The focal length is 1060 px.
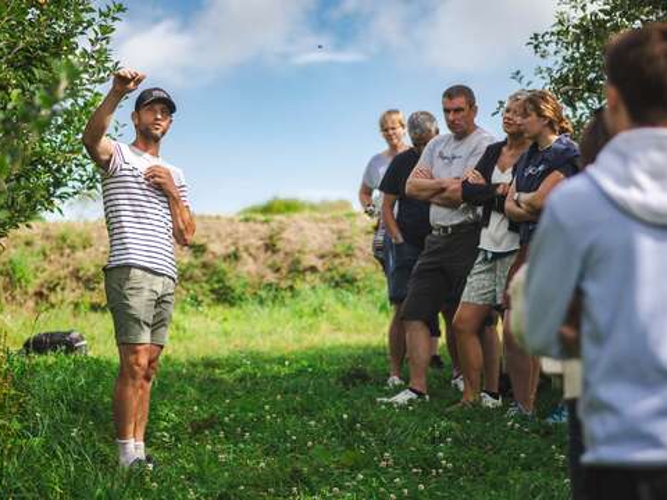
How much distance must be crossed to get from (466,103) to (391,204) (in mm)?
1209

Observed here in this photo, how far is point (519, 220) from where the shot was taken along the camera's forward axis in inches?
265

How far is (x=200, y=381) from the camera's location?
9.71m

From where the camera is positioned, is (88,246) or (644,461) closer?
(644,461)

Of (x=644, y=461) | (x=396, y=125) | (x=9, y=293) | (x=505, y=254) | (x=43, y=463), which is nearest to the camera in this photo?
(x=644, y=461)

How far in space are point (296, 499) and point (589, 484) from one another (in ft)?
11.4

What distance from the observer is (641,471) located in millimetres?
2540

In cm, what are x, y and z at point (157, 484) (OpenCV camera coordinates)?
(-100, 134, 607)

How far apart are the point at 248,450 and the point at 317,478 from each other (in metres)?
0.87

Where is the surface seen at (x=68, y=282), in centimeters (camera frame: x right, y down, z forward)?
(-434, 54, 1740)

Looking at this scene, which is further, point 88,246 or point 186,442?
point 88,246

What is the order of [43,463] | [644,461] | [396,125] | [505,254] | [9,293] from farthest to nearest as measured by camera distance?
[9,293]
[396,125]
[505,254]
[43,463]
[644,461]

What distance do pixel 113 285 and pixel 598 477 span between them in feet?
13.1

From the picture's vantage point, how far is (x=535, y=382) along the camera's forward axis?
7.62 m

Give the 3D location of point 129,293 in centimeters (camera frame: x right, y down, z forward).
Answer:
(-116, 25, 604)

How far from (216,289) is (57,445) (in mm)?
11433

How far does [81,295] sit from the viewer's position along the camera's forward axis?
56.5ft

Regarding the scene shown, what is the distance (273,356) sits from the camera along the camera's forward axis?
1193 centimetres

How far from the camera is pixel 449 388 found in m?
9.10

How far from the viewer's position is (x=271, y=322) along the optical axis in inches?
631

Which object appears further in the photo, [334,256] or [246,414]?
[334,256]

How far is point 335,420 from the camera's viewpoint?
7625 mm

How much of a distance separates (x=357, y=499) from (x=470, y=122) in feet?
11.0
